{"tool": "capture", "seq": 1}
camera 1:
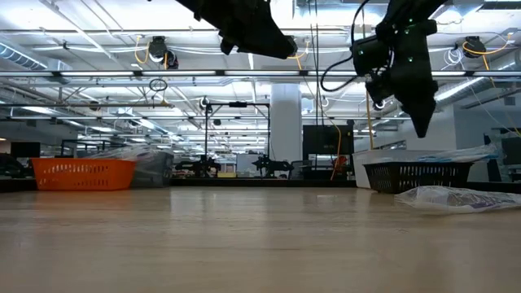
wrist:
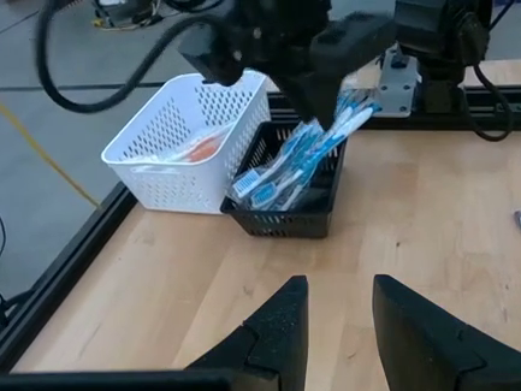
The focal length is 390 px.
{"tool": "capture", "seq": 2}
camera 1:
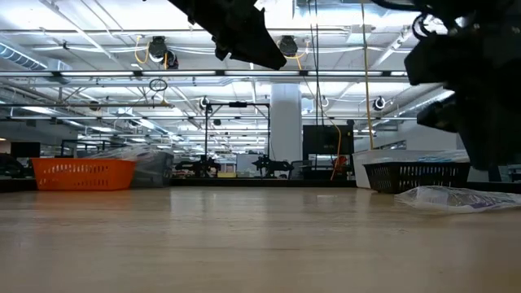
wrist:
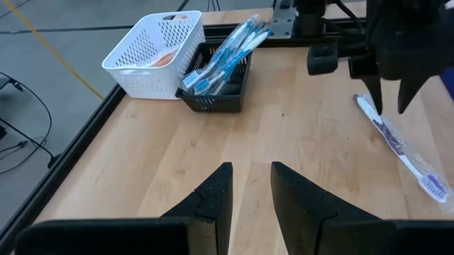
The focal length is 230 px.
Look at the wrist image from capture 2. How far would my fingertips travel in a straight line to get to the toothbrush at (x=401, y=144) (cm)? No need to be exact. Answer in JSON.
{"value_cm": 29}
